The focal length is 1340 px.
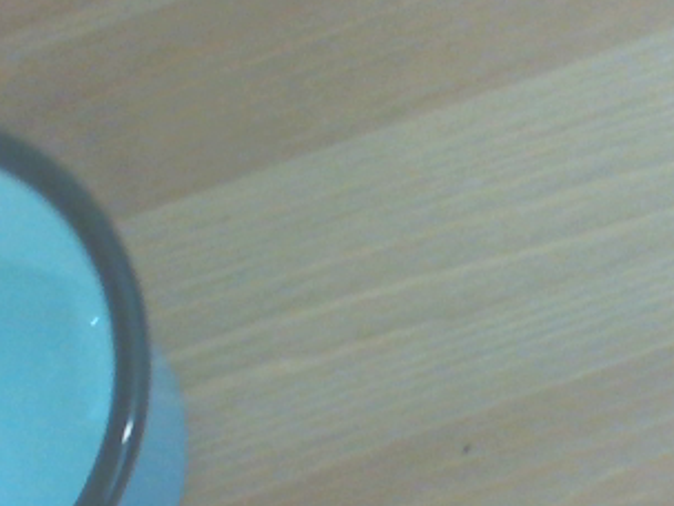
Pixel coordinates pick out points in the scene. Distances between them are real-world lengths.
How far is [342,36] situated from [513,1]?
40 mm

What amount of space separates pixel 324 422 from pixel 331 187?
54 mm

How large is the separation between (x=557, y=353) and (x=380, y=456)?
0.144 feet

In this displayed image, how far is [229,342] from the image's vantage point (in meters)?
0.296

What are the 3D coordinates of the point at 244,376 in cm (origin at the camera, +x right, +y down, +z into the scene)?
(-2.0, 2.7, 29.3)

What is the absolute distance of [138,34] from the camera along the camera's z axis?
1.048 feet

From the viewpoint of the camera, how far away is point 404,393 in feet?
0.953

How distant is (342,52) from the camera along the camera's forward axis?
0.316 m

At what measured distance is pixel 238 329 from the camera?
297mm

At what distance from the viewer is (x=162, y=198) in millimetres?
307

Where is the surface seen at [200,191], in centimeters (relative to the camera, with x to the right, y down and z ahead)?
(-3.1, -1.4, 30.7)

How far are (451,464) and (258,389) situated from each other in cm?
4.5

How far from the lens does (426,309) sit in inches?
11.66

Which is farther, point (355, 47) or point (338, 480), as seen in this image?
point (355, 47)

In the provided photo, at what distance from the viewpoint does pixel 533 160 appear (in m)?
0.305

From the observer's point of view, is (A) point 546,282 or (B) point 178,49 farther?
(B) point 178,49

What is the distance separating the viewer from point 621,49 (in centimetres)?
31.2

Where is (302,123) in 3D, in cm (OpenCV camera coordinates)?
(-0.8, -3.0, 31.1)

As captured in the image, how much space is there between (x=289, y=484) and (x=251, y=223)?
0.060 meters
